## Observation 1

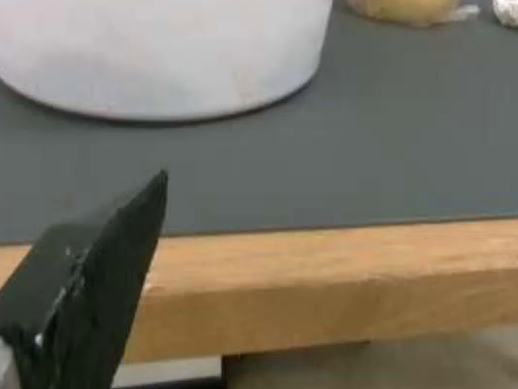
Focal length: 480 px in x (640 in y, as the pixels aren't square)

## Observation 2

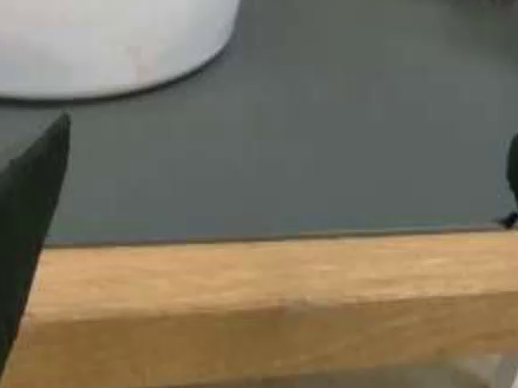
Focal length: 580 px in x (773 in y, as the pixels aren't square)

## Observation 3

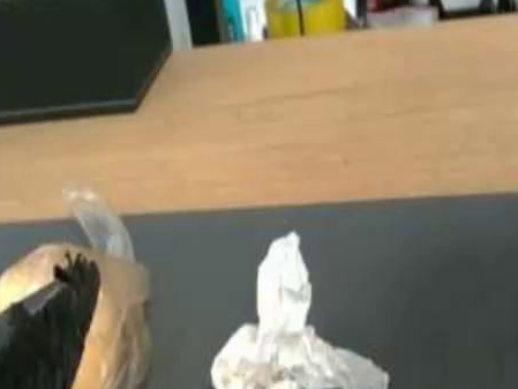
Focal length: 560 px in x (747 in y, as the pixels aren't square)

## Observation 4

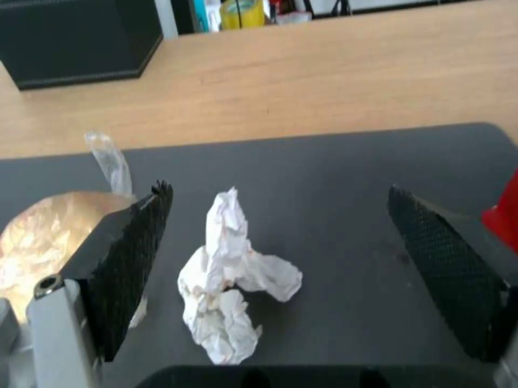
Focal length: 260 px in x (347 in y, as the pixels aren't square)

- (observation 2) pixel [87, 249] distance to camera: 17 cm
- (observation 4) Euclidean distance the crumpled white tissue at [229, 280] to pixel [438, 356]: 12 cm
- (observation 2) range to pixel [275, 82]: 27 cm
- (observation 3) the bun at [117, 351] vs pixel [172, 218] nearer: the bun at [117, 351]
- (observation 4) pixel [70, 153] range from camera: 29 cm
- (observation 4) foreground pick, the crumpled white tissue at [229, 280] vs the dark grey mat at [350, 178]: the crumpled white tissue
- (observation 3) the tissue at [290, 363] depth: 24 cm
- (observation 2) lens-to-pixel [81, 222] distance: 18 cm
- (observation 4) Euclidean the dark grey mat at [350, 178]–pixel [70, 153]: 30 cm
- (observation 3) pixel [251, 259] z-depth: 34 cm
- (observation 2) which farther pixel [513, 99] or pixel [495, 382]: pixel [495, 382]
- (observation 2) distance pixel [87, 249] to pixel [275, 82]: 12 cm
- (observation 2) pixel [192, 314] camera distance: 16 cm
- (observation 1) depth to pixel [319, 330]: 17 cm
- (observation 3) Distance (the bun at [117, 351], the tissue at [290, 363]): 8 cm
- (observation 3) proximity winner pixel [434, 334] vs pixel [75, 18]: pixel [434, 334]
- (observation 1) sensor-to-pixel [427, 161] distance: 21 cm
